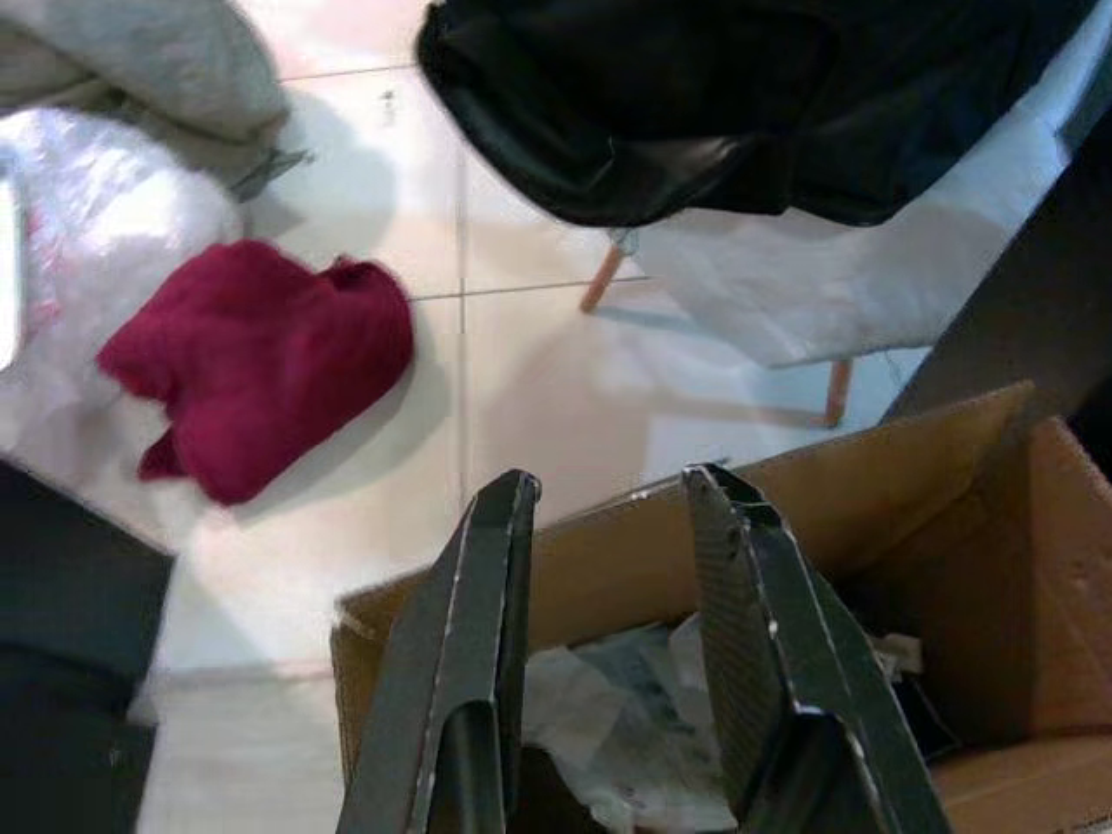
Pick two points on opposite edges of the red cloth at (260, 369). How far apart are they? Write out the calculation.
True size ≈ 25.5 cm
Edges: (180, 266), (317, 442)
Size in the image = sqrt((317 - 180)^2 + (442 - 266)^2) = 223 px
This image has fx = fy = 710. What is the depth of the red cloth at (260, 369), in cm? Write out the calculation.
Depth = focal length * true size / size in the image = 710 * 25.5 / 223 = 81.2 cm
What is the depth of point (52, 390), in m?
0.800
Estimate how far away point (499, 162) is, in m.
0.565
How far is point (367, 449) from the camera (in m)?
0.916
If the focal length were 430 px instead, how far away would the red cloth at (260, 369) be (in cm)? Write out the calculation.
Depth = focal length * true size / size in the image = 430 * 25.5 / 223 = 49.2 cm
